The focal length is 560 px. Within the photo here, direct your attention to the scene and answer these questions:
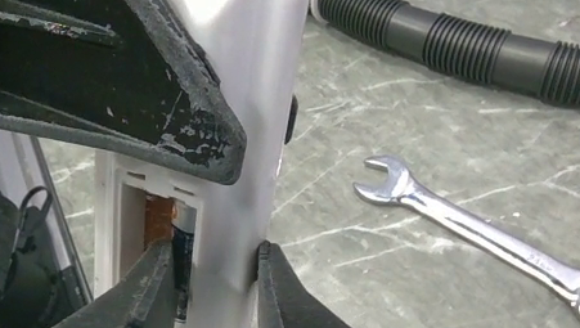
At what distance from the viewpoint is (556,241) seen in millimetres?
415

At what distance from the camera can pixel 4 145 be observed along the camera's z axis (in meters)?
0.59

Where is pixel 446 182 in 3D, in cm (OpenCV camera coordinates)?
(12.4, 1.5, 46.0)

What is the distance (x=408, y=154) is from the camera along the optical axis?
481mm

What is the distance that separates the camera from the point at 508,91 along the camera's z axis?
1.629ft

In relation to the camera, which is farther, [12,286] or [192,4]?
[12,286]

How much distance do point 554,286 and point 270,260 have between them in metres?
0.33

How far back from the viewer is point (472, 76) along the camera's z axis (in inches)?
19.59

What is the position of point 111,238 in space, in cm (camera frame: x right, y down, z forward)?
(-4.7, 2.0, 14.3)

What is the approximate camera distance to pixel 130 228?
143 millimetres

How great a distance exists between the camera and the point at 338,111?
1.715 ft

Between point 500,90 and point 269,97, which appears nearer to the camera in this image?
point 269,97

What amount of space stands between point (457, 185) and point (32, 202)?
398mm

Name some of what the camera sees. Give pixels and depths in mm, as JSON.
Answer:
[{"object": "remote control", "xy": [224, 44], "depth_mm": 114}, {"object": "wrench", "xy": [494, 243], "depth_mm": 419}]

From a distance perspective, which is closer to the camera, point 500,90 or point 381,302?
point 381,302

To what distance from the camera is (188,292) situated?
0.462 feet

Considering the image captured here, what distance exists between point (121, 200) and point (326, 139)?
1.239ft

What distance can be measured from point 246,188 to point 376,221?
1.098ft
